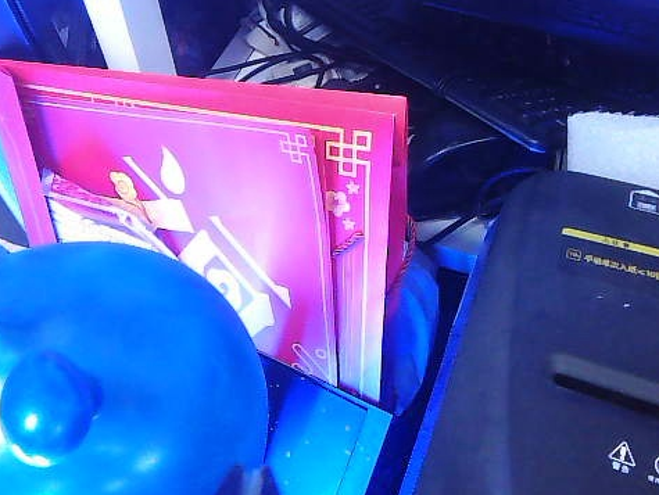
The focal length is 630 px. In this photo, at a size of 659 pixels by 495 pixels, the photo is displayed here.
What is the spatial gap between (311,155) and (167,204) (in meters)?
0.159

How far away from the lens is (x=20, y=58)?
571 mm

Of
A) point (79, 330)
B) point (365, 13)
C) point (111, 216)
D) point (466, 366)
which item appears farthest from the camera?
point (365, 13)

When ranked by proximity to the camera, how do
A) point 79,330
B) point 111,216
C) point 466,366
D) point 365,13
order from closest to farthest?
point 79,330
point 466,366
point 111,216
point 365,13

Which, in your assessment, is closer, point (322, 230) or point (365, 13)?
point (322, 230)

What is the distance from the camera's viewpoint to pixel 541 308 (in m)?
0.404

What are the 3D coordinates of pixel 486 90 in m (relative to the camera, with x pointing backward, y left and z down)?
(-0.668, -0.165, -0.165)

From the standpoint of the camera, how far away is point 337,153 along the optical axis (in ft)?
1.484

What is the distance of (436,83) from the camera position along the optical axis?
2.239 feet

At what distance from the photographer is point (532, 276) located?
1.372 ft

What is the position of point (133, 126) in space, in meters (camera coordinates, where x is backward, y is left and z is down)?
(-0.510, 0.160, -0.099)

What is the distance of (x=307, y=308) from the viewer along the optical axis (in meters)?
0.543

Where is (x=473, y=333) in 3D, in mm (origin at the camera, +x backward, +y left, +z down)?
(-398, -90, 53)

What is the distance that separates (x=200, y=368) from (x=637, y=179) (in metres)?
0.357

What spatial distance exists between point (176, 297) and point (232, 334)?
1.51 inches

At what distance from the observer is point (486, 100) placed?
25.91 inches

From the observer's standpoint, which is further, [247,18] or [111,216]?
[247,18]

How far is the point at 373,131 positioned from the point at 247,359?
0.604 ft

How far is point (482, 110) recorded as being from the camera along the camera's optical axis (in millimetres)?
649

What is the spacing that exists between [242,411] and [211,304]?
0.199 feet

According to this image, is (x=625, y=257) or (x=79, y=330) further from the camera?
(x=625, y=257)

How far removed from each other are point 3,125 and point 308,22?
0.475 meters

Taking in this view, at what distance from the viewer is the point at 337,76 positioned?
799mm
